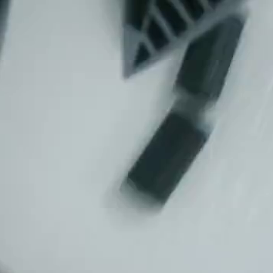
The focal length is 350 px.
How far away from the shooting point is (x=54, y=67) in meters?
0.27

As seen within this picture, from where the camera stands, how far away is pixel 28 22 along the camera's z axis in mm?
271

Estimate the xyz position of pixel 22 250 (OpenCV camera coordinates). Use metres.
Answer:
(-0.086, 0.086, 0.273)

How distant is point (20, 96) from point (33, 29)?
0.05 metres

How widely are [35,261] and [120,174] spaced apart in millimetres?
91

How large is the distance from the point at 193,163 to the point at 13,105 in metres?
0.15

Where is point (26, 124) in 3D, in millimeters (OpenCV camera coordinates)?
(-84, -9, 273)

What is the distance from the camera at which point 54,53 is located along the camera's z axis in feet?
0.89

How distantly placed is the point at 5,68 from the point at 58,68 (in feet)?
0.13

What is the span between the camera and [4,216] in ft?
0.89

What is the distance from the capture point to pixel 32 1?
0.27 m

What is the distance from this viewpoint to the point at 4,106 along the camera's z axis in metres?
0.27

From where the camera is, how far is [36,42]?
27.2 cm

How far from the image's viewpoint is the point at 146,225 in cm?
28.0
